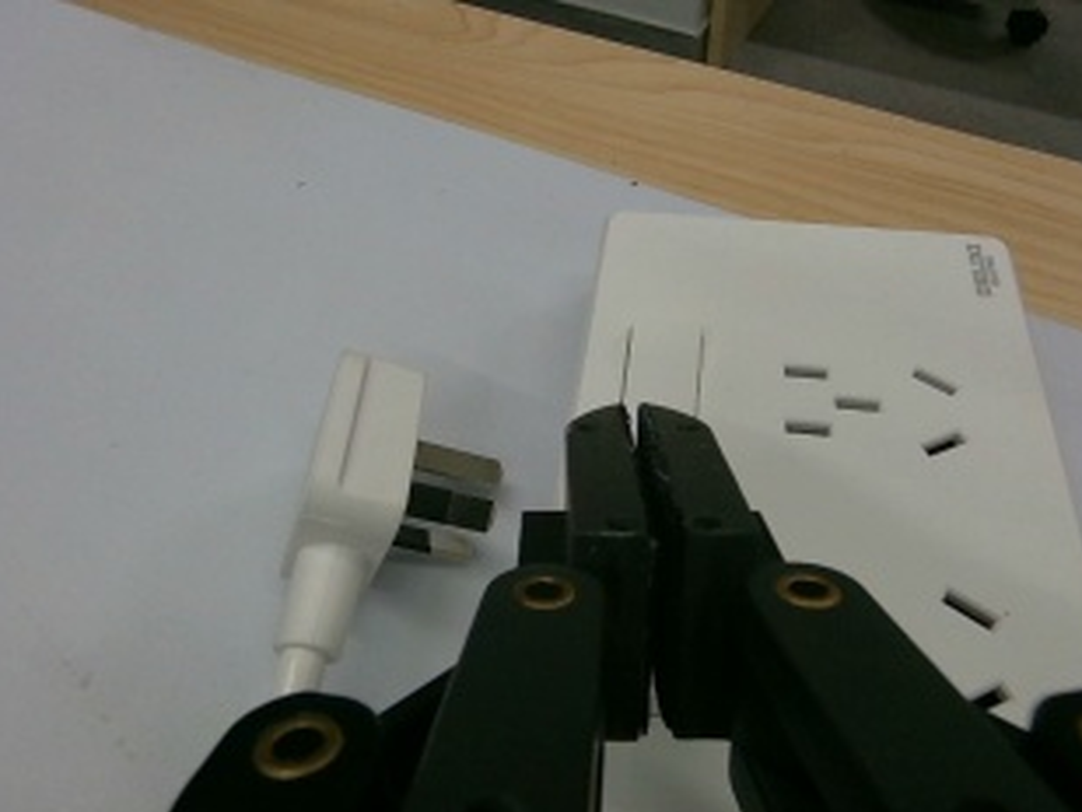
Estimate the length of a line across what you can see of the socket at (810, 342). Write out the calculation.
True size ≈ 10.5 cm
Edge pixels: (635, 213), (1080, 541)
Apparent size = sqrt((1080 - 635)^2 + (541 - 213)^2) = 553 px
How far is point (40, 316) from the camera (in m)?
0.19
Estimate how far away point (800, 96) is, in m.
0.27
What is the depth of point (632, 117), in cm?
26.9
